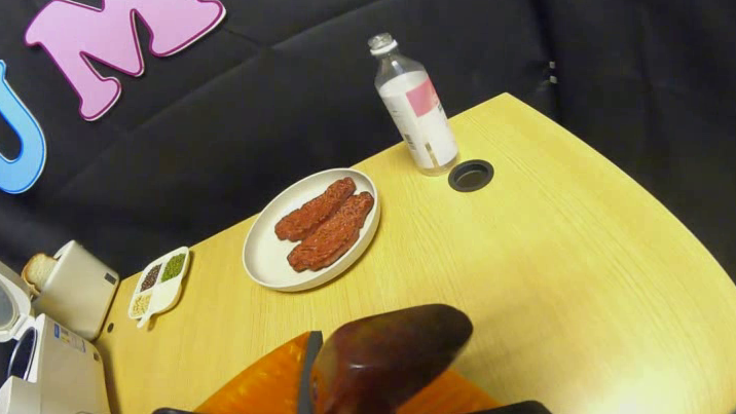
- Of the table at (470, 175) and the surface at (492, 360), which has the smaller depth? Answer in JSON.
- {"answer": "surface at (492, 360)"}
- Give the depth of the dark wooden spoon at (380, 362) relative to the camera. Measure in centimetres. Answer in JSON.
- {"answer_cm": 6.2}
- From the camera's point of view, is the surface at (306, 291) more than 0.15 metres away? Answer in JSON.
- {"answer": true}
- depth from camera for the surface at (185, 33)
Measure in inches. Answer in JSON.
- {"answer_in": 16.1}
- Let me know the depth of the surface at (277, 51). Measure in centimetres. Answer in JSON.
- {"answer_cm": 47.7}
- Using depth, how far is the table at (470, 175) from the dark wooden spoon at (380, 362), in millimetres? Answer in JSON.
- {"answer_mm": 333}
